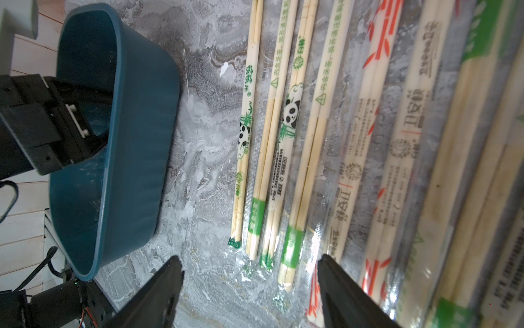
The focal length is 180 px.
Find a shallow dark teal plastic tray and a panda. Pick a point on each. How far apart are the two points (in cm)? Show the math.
Shallow dark teal plastic tray: pixel (106, 192), depth ≈ 15.0 cm
Panda: pixel (244, 129), depth ≈ 15.1 cm
Gap in the image plane ≈ 12.3 cm
Depth gap = 15.1 - 15.0 = 0.1 cm
Total distance = √(gap in the image plane² + depth gap²) = √(12.3² + 0.1²) = 12.3 cm
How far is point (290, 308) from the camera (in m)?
0.138
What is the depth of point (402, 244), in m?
0.101
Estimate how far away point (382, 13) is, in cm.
10.1
